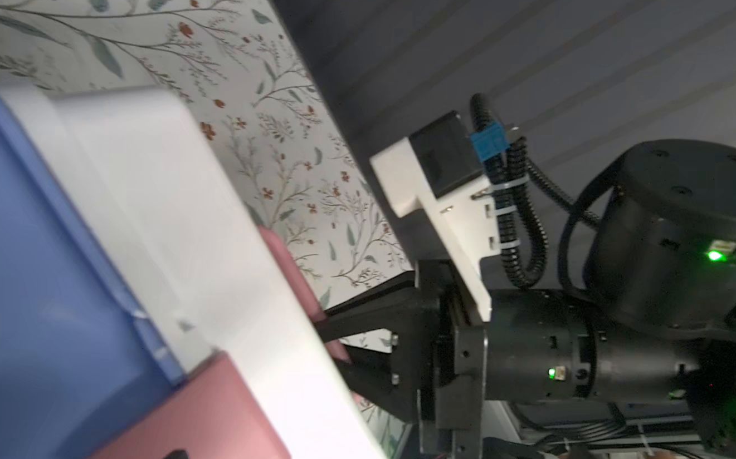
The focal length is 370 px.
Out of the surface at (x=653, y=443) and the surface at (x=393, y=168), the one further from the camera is the surface at (x=653, y=443).
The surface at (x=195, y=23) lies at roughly 16in from the camera.
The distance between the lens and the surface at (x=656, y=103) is 17in.
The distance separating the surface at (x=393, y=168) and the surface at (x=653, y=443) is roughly 27in.
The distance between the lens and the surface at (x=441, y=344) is 7in.
